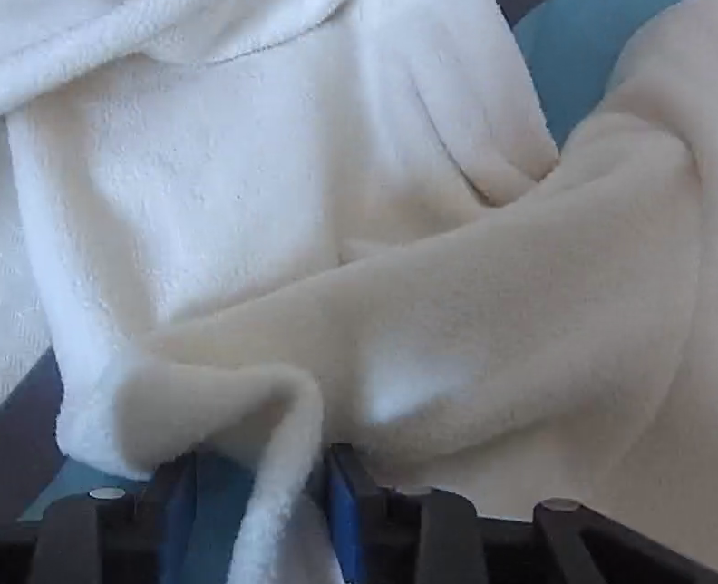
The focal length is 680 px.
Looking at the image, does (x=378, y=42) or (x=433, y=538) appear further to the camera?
(x=378, y=42)

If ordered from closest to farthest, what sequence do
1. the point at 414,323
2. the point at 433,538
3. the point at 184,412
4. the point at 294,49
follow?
the point at 433,538, the point at 184,412, the point at 414,323, the point at 294,49

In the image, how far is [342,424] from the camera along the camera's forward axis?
14.5cm

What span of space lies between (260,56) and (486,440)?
0.127m

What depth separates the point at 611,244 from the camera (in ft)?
0.641

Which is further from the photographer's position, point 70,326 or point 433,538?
point 70,326

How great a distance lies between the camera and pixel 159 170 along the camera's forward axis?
0.184m

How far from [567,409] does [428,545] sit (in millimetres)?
106

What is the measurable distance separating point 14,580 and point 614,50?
12.30 inches

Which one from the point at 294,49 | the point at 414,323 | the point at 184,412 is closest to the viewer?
the point at 184,412

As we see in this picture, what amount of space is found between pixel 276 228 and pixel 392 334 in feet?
0.147

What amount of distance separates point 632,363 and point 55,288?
160 mm

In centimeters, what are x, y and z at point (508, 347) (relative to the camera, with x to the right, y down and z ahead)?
(3.9, 1.4, 17.5)

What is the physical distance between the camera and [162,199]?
0.181m

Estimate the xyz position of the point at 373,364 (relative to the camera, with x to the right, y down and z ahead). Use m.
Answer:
(0.004, 0.017, 0.161)

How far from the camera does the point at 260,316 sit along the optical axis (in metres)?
0.155

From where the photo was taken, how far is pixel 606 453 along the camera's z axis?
0.620 feet

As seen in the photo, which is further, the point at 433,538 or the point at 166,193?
the point at 166,193

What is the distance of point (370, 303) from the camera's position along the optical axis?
0.164 metres

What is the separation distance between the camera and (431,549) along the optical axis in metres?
0.084

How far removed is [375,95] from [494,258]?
61 mm

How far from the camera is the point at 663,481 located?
0.190 metres

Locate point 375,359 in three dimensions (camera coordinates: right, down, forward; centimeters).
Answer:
(0.4, 1.6, 16.1)
